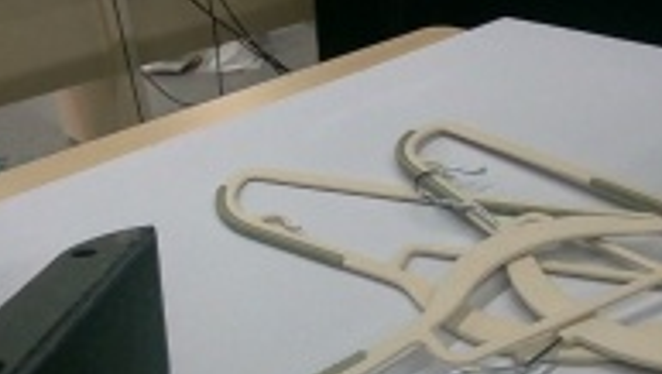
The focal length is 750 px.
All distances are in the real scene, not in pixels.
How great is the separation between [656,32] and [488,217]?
703 mm

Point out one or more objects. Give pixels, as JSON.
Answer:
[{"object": "hangers", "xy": [550, 269]}]

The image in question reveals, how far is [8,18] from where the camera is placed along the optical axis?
153.5 centimetres

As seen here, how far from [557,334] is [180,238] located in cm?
21.4

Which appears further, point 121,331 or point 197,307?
point 197,307

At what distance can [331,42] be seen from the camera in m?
1.557

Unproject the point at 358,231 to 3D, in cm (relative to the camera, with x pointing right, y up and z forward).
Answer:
(1.6, -2.5, 41.0)

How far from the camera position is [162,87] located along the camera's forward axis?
205.3 cm

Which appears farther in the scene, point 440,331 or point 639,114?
point 639,114

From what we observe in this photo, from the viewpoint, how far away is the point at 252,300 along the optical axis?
1.185 feet

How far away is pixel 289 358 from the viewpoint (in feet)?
1.053

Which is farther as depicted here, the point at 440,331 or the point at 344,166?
the point at 344,166

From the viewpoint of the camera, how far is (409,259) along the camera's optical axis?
14.93 inches

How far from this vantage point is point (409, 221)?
414 millimetres

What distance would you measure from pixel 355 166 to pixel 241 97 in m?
0.213

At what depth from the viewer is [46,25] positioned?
1.582m

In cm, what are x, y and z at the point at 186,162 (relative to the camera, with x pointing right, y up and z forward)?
(-9.5, 1.6, 50.9)

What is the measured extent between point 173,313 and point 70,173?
23.6 centimetres
